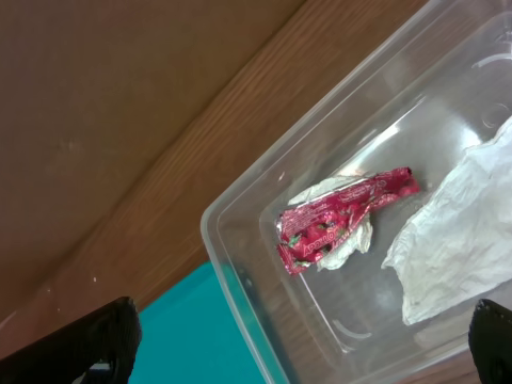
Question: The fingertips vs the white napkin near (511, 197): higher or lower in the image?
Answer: Lower

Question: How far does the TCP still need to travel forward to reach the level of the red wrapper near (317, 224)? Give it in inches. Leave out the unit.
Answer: 8

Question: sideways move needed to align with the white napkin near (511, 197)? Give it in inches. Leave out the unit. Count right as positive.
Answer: 6

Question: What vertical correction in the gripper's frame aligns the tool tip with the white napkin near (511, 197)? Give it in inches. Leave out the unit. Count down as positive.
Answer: 2

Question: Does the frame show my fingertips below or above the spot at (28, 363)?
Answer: Above

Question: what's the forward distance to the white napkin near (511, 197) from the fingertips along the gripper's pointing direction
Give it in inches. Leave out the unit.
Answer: 7

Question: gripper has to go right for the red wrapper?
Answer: Yes

